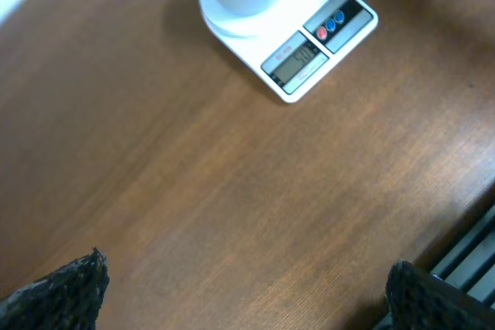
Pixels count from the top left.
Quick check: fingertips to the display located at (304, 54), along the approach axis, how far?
approximately 32 cm
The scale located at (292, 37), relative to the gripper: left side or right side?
right
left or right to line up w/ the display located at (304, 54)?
right
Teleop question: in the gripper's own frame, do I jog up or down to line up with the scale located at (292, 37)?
up
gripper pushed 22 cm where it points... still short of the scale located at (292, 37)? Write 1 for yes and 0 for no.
1
